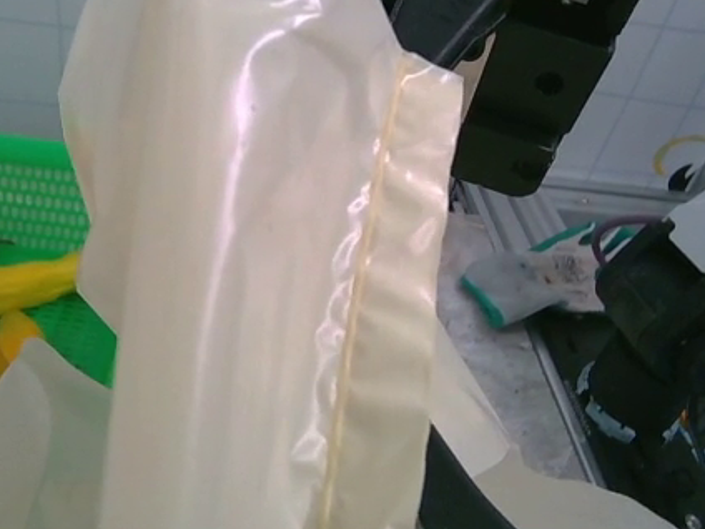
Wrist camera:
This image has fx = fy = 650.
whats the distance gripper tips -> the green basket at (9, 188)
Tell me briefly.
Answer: The green basket at (9, 188) is 17.7 inches away.
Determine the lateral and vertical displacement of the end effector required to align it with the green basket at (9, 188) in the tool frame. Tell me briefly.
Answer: Shift 8.7 inches left and 6.4 inches down.
